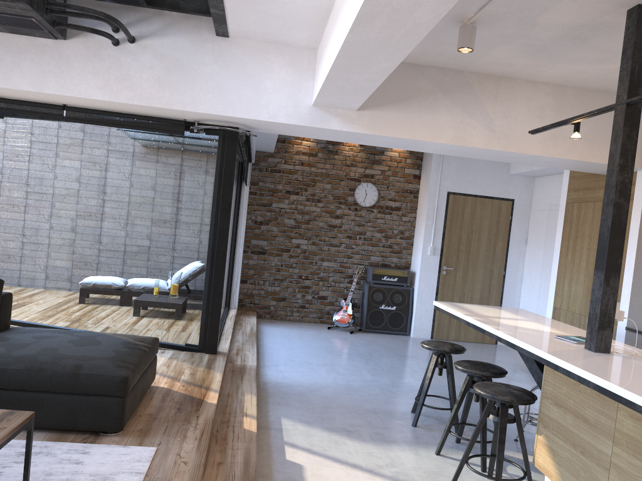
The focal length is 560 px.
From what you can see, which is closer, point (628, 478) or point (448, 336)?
point (628, 478)

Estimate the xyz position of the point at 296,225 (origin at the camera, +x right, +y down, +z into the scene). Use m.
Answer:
(-0.36, -0.34, 8.14)

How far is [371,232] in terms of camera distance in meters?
8.27

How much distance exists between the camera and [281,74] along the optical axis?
4.46m

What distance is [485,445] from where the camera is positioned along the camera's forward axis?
359cm

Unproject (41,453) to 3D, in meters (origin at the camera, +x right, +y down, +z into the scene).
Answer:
(-1.37, 1.00, 2.72)

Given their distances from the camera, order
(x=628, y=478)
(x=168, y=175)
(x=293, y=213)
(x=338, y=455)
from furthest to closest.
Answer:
(x=293, y=213) > (x=168, y=175) > (x=338, y=455) > (x=628, y=478)

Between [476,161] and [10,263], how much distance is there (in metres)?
5.97

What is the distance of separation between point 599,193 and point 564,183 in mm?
678

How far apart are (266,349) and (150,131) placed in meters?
2.75

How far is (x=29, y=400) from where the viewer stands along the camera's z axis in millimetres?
2948

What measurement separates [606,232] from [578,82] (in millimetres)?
2012

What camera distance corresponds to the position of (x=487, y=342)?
808 centimetres

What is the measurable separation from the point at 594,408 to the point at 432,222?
546 centimetres

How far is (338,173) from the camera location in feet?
26.8

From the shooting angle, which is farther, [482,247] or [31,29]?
[482,247]

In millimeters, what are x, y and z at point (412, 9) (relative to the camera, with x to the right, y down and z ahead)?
(392, -1023, 2374)

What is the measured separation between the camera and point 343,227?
324 inches

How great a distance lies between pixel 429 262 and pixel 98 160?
4655 millimetres

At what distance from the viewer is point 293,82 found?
447cm

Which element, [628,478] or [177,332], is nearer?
[628,478]

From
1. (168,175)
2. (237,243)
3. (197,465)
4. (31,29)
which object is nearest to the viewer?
(197,465)

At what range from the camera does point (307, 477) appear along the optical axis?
3.22 metres
